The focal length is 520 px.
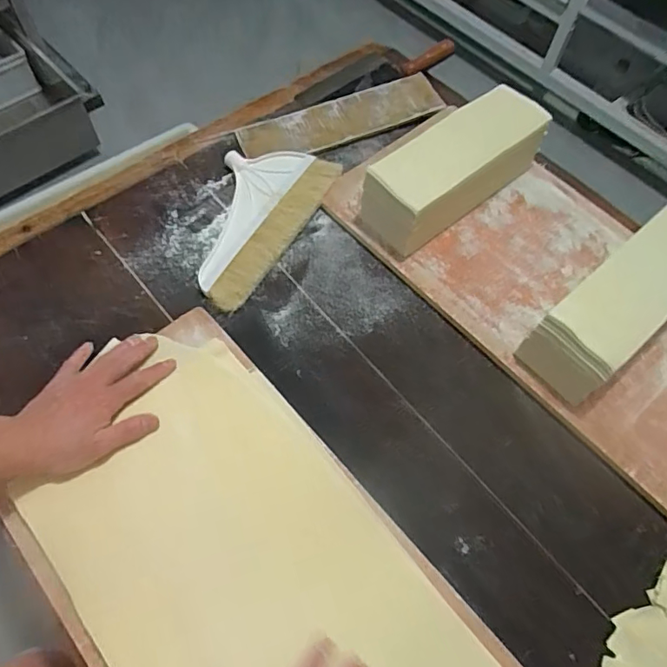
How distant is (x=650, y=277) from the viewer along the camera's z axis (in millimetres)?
604

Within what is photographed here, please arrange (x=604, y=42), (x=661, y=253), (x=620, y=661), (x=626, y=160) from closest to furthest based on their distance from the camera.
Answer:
(x=620, y=661) < (x=661, y=253) < (x=604, y=42) < (x=626, y=160)

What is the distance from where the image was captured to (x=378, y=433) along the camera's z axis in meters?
0.60

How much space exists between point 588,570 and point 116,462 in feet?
1.73

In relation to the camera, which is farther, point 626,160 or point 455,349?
point 626,160

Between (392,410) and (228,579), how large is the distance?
25.7cm

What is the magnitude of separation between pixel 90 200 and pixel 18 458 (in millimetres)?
411

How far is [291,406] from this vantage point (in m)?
0.61

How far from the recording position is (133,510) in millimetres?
585

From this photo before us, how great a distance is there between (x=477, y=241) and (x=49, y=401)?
22.44 inches

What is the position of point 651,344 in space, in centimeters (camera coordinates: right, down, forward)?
(41.0, 1.4, 67.2)

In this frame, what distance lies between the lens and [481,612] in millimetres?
527

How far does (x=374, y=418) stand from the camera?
608 millimetres

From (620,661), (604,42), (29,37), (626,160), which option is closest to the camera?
(620,661)

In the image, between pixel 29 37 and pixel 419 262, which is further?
pixel 29 37

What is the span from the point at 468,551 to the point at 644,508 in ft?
0.67

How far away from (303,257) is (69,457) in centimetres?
37.8

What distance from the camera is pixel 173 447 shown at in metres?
0.60

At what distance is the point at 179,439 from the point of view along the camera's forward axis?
0.60m

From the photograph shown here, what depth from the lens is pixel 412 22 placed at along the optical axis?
2.55 metres

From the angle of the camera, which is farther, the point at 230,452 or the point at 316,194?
the point at 316,194

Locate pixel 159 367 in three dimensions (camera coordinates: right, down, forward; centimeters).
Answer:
(-19.8, 3.9, 59.3)

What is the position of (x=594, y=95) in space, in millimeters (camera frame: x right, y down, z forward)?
(1015, -923, 2029)
